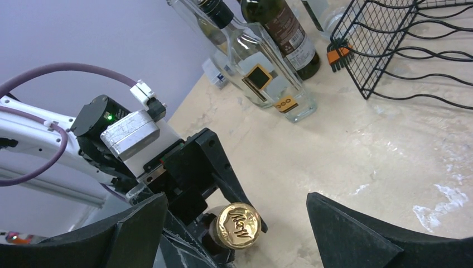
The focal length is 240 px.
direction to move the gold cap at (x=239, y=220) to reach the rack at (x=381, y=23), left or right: right
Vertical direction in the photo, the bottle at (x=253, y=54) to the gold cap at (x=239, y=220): down.
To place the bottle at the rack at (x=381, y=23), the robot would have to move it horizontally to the right in the image.
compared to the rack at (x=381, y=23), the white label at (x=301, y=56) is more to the left in this shot.
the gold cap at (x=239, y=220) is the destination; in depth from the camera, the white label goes closer
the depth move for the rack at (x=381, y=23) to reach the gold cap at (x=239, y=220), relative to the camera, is closer
